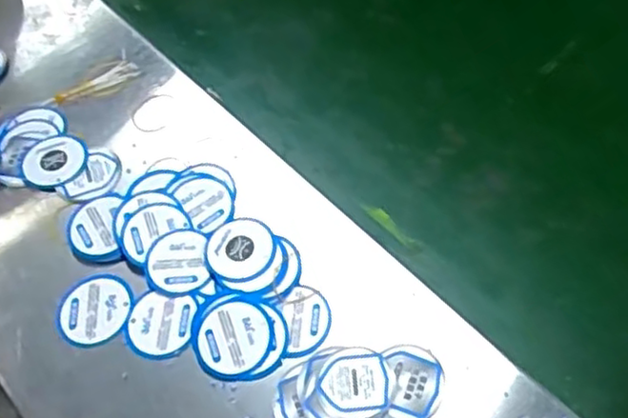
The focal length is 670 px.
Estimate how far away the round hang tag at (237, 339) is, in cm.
43.1
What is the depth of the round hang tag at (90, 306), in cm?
44.7
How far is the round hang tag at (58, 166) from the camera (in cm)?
51.7
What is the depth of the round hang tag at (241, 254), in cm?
46.8
